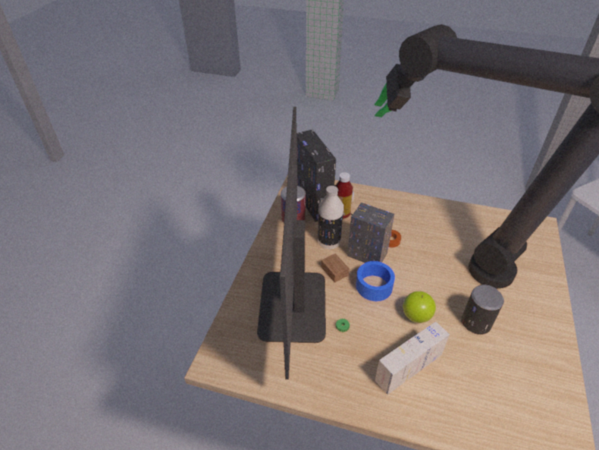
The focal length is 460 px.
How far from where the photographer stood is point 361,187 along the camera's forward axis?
1.55 m

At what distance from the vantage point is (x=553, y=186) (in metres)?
0.99

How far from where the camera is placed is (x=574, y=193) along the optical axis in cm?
223.7

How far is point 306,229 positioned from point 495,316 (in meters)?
0.58

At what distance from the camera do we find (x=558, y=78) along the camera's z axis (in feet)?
2.85

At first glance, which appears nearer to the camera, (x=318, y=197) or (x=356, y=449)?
(x=318, y=197)

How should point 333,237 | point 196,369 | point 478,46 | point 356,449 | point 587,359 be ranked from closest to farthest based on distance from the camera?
point 478,46
point 196,369
point 333,237
point 356,449
point 587,359

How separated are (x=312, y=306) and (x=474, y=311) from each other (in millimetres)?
391

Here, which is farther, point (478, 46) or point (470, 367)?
point (470, 367)

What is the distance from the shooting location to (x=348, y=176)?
1357 mm

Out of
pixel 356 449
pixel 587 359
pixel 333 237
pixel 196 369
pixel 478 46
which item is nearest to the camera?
pixel 478 46

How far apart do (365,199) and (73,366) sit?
5.060ft

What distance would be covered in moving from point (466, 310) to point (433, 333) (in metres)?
0.14

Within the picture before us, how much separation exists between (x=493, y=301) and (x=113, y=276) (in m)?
2.01

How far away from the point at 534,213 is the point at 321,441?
126.6 cm

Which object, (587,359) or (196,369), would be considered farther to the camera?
(587,359)

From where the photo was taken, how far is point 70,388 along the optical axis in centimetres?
200.1

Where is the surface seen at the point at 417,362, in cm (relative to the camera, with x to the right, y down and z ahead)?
(25.9, 30.1, 101.2)

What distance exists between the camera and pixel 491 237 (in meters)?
1.20

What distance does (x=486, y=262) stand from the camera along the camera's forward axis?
1208 mm

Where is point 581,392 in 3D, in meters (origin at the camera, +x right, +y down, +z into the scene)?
(0.627, 0.373, 1.026)

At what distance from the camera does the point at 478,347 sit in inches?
43.69

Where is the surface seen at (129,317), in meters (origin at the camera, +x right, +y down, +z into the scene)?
(-0.839, 0.456, 2.269)
